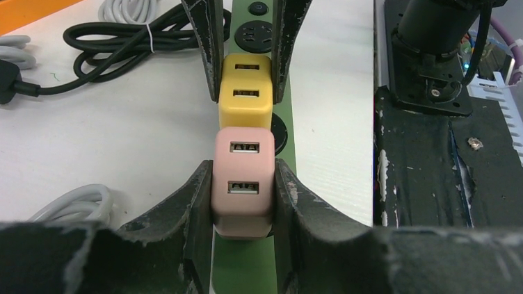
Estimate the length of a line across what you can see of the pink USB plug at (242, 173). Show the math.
Physical size ≈ 4.8 cm
Opposite edges: (240, 239), (245, 127)
Apparent size = √((245 − 240)² + (239 − 127)²) = 112 px
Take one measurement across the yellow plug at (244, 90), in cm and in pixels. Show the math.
Physical size ≈ 2.5 cm
Opposite edges: (220, 90), (272, 92)
Apparent size = √((272 − 220)² + (92 − 90)²) = 52 px
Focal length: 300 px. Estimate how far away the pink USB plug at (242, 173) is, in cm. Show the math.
Distance from the camera = focal length × physical size / apparent size = 300 × 4.8 / 112 = 12.9 cm
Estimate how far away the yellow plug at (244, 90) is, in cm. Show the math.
Distance from the camera = focal length × physical size / apparent size = 300 × 2.5 / 52 = 14.4 cm
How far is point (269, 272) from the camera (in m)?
0.145
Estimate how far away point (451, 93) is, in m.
0.280
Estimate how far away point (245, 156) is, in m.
0.125
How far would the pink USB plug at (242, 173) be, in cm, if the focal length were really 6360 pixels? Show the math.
Distance from the camera = focal length × physical size / apparent size = 6360 × 4.8 / 112 = 272.6 cm
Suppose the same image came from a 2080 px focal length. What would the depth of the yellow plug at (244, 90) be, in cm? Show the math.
Distance from the camera = focal length × physical size / apparent size = 2080 × 2.5 / 52 = 100.0 cm
